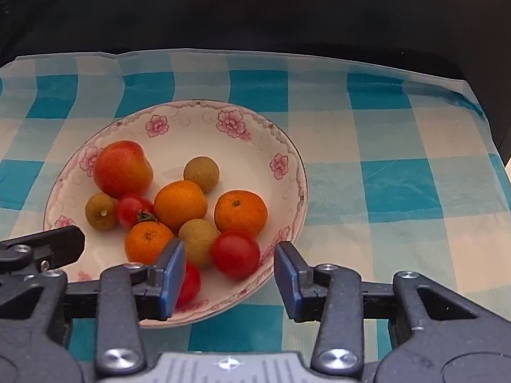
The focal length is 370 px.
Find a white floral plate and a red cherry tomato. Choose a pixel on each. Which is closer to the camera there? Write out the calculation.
White floral plate: pixel (256, 157), depth ~ 27.3 cm
Red cherry tomato: pixel (192, 292), depth ~ 19.8 cm
Compare the depths: 19.8 < 27.3
Answer: red cherry tomato
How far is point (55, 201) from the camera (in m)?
0.25
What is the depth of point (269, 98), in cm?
33.4
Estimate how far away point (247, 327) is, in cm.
20.6
